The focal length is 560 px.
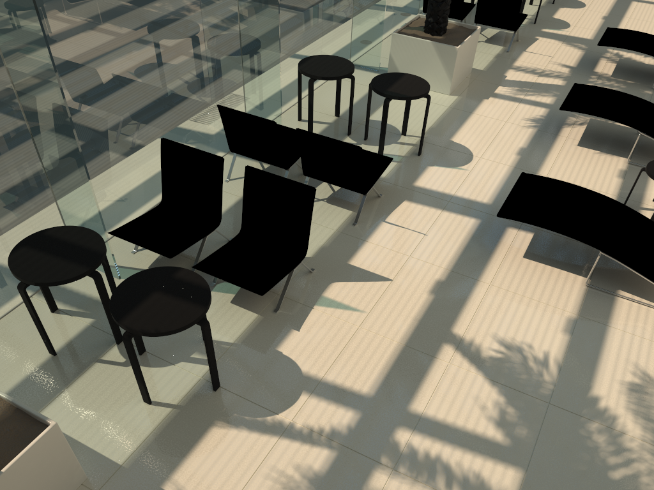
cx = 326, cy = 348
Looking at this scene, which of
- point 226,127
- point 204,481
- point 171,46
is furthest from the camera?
point 226,127

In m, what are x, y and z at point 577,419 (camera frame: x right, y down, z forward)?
(1.90, 0.54, 4.22)

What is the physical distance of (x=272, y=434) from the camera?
4.03 m

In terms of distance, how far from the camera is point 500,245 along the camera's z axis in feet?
18.6

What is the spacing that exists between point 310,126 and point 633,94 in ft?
16.8

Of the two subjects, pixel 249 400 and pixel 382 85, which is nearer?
pixel 249 400

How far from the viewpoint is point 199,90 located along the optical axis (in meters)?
5.85

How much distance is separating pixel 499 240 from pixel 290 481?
3446mm

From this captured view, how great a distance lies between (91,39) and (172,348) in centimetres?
257

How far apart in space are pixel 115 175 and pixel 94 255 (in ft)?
4.94

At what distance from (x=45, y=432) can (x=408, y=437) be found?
2.38 metres

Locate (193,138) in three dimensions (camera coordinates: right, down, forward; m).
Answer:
(-1.45, -2.28, 6.05)

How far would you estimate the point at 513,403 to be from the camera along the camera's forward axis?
169 inches

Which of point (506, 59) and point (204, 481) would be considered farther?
point (506, 59)

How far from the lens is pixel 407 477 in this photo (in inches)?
151

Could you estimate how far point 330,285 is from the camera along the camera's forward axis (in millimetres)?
5155

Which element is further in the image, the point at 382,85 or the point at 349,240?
the point at 382,85

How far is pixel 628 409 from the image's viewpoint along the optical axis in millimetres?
4300

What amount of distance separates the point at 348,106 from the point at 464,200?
256 cm

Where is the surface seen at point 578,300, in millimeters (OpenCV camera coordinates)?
(2325, -440, 5137)

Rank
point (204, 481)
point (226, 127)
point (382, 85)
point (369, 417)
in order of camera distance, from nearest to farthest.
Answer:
point (204, 481) < point (369, 417) < point (226, 127) < point (382, 85)

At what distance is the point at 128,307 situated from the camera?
3763mm

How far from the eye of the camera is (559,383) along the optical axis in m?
4.45
